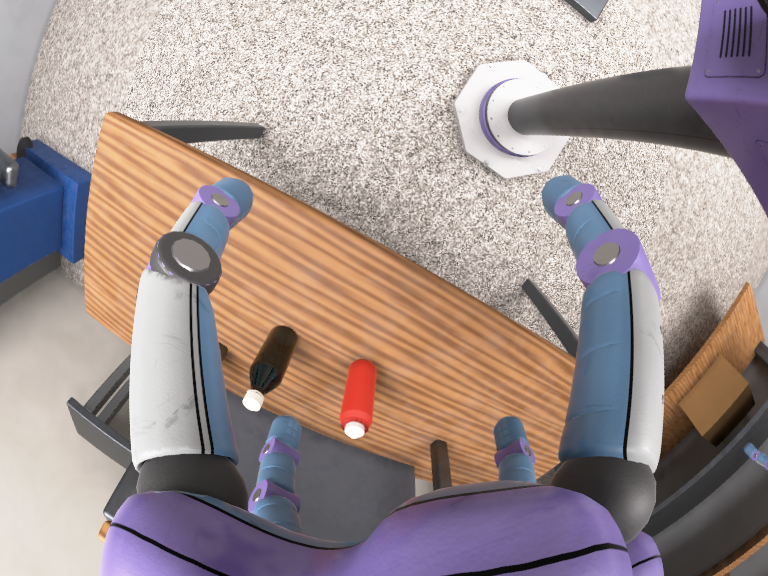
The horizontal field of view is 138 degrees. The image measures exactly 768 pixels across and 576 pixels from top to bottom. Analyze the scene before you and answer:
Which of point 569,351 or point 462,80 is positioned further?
point 462,80

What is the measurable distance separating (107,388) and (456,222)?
1.841 m

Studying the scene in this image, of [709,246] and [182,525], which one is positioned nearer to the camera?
[182,525]

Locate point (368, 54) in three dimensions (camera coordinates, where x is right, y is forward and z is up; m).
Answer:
(-0.064, 1.072, 0.962)

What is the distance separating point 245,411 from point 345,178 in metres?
1.004

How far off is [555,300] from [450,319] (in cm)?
120.8

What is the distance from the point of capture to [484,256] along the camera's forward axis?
57.03 inches

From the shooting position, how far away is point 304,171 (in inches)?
51.35

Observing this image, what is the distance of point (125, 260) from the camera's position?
585 mm

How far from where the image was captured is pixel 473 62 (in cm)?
106.5

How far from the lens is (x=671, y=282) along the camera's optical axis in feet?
4.761

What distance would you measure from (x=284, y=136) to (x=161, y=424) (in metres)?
1.427

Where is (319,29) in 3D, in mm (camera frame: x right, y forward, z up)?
(-272, 1018, 1089)

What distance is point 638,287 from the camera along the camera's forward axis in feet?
0.193

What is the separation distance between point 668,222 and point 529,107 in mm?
1267

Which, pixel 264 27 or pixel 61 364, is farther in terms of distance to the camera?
pixel 61 364

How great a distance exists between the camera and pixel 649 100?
0.339 m

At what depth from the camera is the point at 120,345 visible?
61.94 inches

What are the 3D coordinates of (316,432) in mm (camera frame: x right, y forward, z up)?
(-182, 788, -390)

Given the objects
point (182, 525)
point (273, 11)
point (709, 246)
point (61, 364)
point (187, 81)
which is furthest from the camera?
point (709, 246)

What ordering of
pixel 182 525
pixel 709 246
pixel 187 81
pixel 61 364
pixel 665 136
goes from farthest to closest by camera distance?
pixel 709 246 → pixel 61 364 → pixel 187 81 → pixel 665 136 → pixel 182 525

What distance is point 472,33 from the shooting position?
1004 millimetres

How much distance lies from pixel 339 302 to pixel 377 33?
1.158 metres
